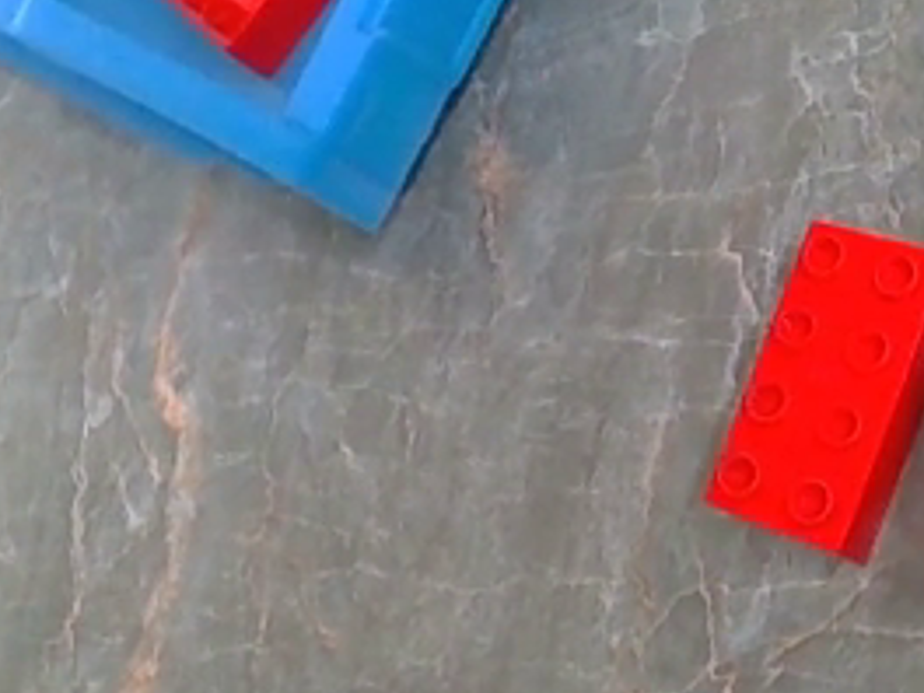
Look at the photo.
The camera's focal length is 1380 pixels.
Can I get the width of the red lego seen at (820, 439)? Answer: The red lego seen at (820, 439) measures 1.4 inches across.
Actual length of the red lego seen at (820, 439), please. Answer: Taking its longest dimension, the red lego seen at (820, 439) measures about 2.5 inches.
Find the distance between the red lego seen at (820, 439) and the camera. Answer: The distance between the camera and the red lego seen at (820, 439) comes out to 10.7 inches.
